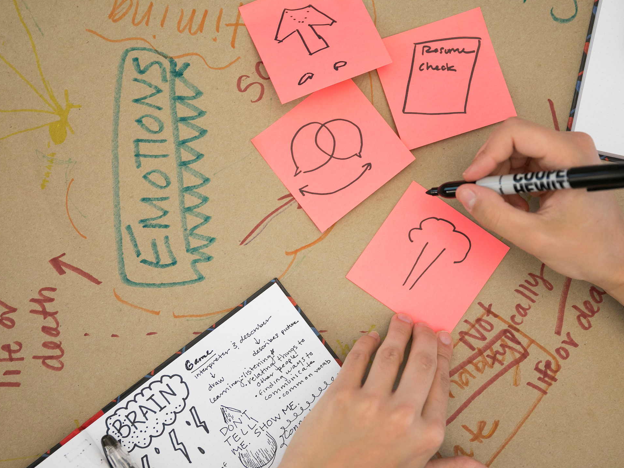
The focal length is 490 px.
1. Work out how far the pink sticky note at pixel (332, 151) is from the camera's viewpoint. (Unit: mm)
330 mm
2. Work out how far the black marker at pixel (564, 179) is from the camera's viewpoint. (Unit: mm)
270 mm
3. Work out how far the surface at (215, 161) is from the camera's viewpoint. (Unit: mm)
327 mm
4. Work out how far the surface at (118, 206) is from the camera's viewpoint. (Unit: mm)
322 mm
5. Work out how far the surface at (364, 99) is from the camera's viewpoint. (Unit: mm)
332 mm
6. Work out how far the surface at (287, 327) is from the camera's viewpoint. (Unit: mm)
323 mm
